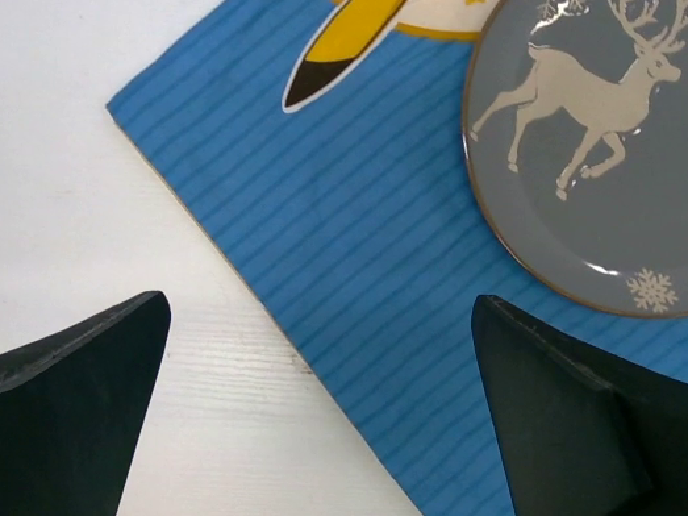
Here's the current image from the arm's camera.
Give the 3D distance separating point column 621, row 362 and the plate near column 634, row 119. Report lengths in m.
0.242 m

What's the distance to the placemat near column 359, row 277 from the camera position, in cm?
29.7 cm

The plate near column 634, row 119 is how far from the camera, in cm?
28.5 cm

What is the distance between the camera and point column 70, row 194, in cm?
30.2 cm

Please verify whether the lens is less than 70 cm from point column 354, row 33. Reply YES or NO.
YES

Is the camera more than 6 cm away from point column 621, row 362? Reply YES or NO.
YES

